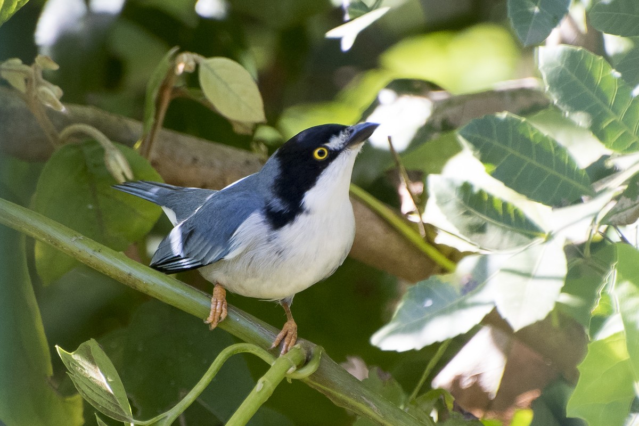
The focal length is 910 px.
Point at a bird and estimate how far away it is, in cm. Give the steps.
Pixel: (265, 222)
Endpoints: (165, 272), (378, 124)
Size in pixels = sqrt((378 - 165)^2 + (272 - 124)^2) = 259 px
Actual size ≈ 10.4 cm
Depth = focal length * actual size / size in pixels = 910 * 10.4 / 259 = 36.5 cm
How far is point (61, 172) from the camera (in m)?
0.386
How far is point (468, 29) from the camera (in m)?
0.514
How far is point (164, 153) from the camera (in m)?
0.427
